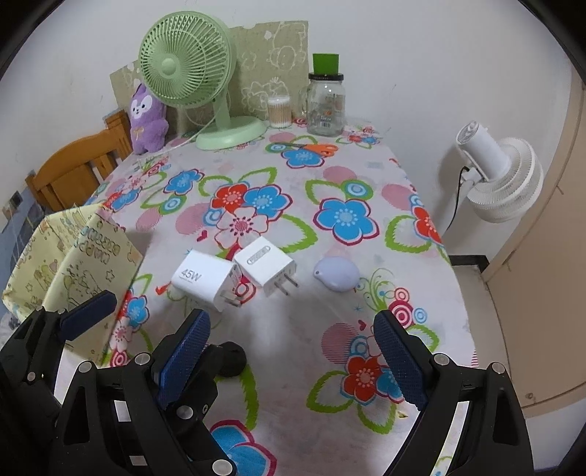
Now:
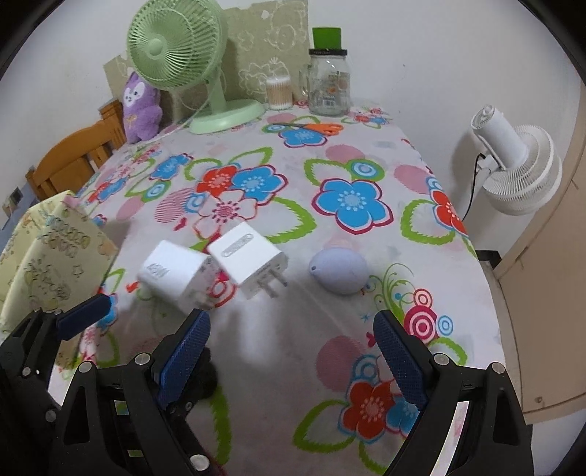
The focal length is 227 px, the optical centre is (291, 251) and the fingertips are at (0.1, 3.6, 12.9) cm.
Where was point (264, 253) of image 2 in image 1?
[280, 261]
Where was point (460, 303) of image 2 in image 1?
[434, 299]
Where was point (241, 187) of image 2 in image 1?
[252, 204]
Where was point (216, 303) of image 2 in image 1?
[241, 300]
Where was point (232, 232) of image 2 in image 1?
[253, 244]
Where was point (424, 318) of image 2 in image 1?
[403, 310]
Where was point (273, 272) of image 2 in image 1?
[286, 275]
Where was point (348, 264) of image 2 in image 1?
[343, 269]
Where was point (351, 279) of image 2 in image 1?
[346, 280]
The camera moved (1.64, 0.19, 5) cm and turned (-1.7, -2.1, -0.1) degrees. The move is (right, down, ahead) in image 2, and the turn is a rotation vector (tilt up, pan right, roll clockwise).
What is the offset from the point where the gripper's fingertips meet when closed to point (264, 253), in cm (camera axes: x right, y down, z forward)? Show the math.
Match in image 1: (280, 261)
Lens distortion: small
Without the rotation = (280, 261) rotated by (1.7, 2.1, 0.1) degrees = (288, 254)
Parallax in x = 288 − 264 = 24 px
Pixels from centre = 288 − 291 = -3 px
Depth = (focal length × move right − pixels from centre × move ahead) / parallax = (227 × 1.64 − (-3) × 5) / 24 = (372.28 − (-15)) / 24 = 387.28 / 24 = 16.1 cm
Right of the camera = (x − centre x) × depth / focal length = (264 − 291) × 16.1 / 227 = -1.9 cm
Down from the camera = (y − centre y) × depth / focal length = (253 − 251) × 16.1 / 227 = 0.1 cm
Offset = (right, down, depth) − fingertips = (-1.9, 0.1, 16.1) − (0.1, 3.6, 12.9) = (-2.0, -3.5, 3.2) cm
Between the fingers? no
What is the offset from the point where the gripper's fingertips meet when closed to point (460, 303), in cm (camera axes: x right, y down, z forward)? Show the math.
Match in image 1: (434, 299)
Lens distortion: too large to triangulate
Depth ≈ 14.1 cm
Right of the camera ≈ 13.6 cm
Down from the camera ≈ 4.2 cm
Offset = (right, down, depth) − fingertips = (13.6, 4.2, 14.1) − (0.1, 3.6, 12.9) = (13.5, 0.6, 1.2) cm
Between the fingers? no
